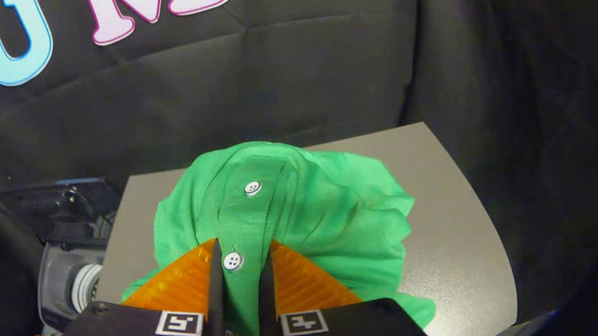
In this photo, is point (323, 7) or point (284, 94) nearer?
point (323, 7)

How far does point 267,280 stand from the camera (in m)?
0.106

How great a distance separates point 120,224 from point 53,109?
588mm

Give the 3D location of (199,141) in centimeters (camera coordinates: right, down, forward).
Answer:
(-28.9, -8.7, 75.2)

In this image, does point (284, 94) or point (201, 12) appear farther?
point (284, 94)

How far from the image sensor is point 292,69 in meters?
0.687

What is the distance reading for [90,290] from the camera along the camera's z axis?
1.546ft

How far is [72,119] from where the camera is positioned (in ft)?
1.808

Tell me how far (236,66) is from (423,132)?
1.672 ft

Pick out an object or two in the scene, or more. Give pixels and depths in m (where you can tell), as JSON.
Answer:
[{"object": "flat pale grey worktop", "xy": [454, 239], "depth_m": 0.214}, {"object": "crumpled green button-up cotton shirt", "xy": [321, 214]}]

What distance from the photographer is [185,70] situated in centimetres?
59.1

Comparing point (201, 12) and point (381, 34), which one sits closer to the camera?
point (201, 12)

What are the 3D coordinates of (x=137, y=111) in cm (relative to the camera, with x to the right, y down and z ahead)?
(-42.8, -16.7, 61.7)

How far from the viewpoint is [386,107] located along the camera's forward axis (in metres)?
0.891

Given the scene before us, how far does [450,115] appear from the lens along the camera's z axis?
2.328ft

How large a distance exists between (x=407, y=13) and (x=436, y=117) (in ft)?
1.208

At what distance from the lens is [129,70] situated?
53.3 cm

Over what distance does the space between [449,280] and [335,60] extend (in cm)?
68.6
